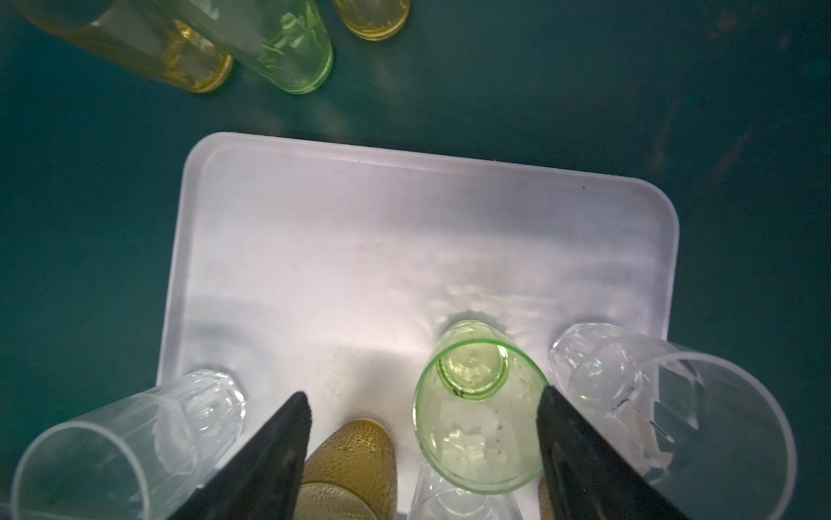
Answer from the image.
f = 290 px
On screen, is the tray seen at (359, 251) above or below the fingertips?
above
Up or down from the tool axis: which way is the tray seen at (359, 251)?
down
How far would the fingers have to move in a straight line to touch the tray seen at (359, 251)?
154 mm
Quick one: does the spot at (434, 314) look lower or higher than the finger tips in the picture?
higher
